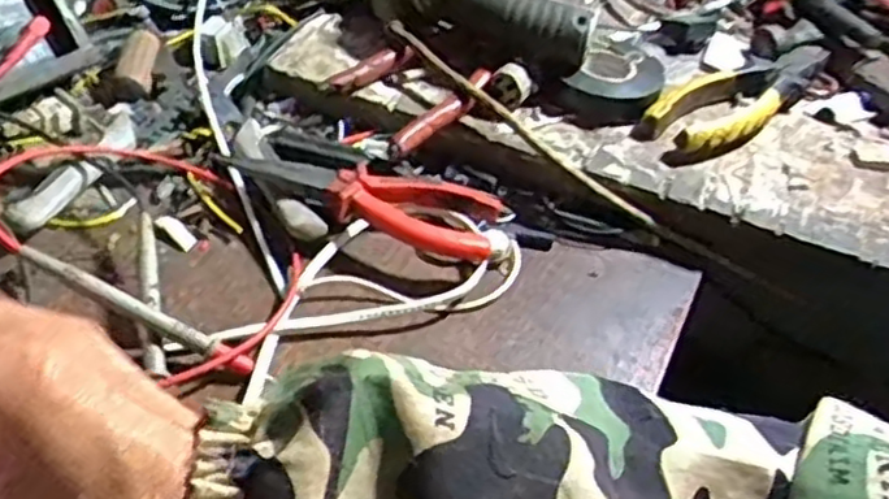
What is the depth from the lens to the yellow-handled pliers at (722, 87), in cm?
57.4
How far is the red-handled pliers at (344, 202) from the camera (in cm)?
48.1
